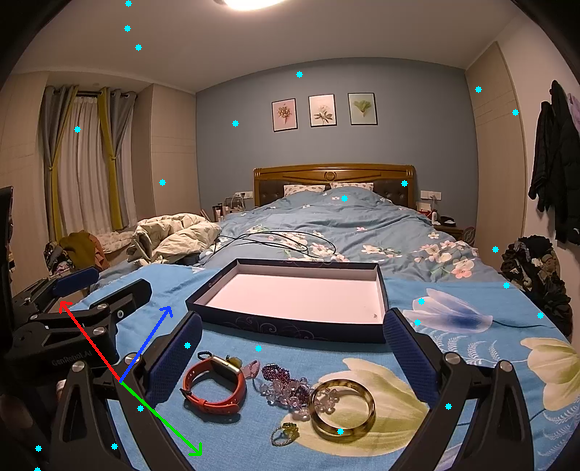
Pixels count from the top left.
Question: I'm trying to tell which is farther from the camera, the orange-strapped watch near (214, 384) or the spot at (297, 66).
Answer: The spot at (297, 66).

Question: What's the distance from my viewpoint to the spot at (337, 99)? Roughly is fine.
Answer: 204 cm.

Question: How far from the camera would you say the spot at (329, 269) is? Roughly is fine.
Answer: 43 cm.

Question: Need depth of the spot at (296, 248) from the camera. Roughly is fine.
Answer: 86 cm.

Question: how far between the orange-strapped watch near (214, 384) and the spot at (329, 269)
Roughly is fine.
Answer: 30 cm.

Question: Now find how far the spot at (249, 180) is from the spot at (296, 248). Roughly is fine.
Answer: 210 cm.

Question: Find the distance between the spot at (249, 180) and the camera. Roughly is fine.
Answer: 268 cm.

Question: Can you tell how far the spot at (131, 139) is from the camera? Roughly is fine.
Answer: 206 cm.

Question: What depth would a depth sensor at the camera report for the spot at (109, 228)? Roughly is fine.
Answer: 200 cm.

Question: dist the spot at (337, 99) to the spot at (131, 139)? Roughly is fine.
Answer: 261 cm.

